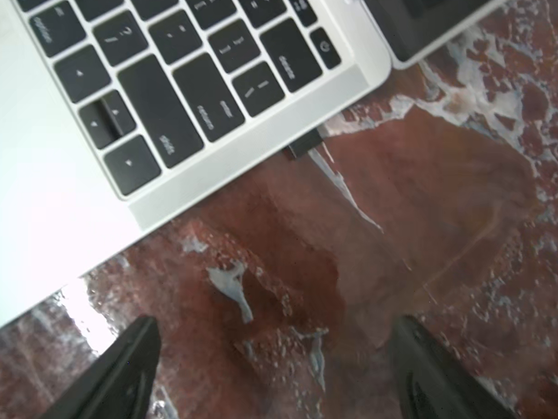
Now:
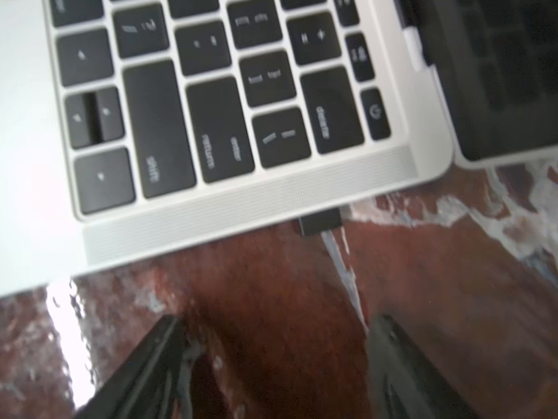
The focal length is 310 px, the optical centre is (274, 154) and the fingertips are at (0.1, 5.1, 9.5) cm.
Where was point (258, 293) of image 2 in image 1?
[274, 212]
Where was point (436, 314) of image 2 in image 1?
[408, 184]
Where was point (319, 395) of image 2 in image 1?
[339, 269]
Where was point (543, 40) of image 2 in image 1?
out of view
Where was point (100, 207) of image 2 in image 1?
[136, 186]
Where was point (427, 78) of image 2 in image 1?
[358, 7]
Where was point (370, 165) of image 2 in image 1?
[331, 89]
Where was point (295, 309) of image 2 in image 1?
[304, 215]
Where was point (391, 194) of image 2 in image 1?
[353, 107]
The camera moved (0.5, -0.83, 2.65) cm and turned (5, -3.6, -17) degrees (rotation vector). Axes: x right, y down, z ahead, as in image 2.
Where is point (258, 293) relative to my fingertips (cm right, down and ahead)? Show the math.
Same point in image 1: (274, 212)
Lens distortion: small, but non-square pixels can throw off triangulation
Depth ~ 10.3 cm
Right of the camera ~ -0.5 cm
Down from the camera ~ 4.3 cm
Offset = (right, down, depth) - fingertips = (-0.5, 4.3, 10.3) - (0.1, 5.1, 9.5) = (-0.6, -0.8, 0.8) cm
Between the fingers? maybe
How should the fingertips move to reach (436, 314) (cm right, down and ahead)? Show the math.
Same point in image 1: (408, 184)
Lens distortion: small, but non-square pixels can throw off triangulation
Depth ~ 10.6 cm
Right of the camera ~ 5.6 cm
Down from the camera ~ 5.1 cm
Offset = (right, down, depth) - fingertips = (5.6, 5.1, 10.6) - (0.1, 5.1, 9.5) = (5.5, 0.0, 1.1) cm
Between the fingers? no
